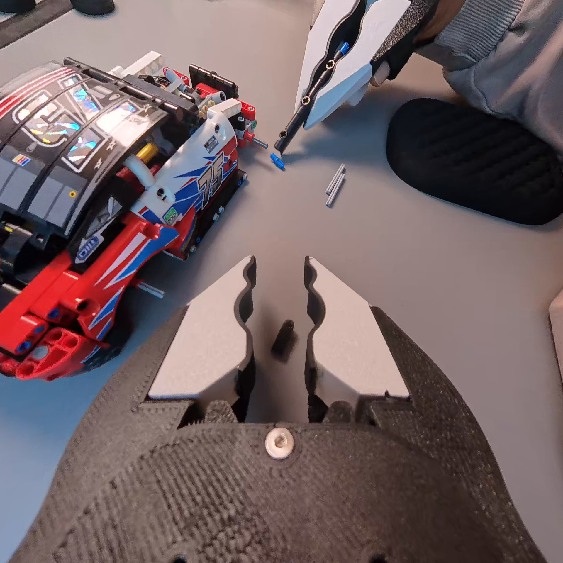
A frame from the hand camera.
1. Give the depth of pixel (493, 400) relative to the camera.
Approximately 166 mm.
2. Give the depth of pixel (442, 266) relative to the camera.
Approximately 202 mm.
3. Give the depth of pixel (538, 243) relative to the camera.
Approximately 228 mm.
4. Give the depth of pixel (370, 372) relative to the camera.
Approximately 69 mm.
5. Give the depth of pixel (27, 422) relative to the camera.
Approximately 126 mm.
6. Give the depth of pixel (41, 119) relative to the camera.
Approximately 114 mm.
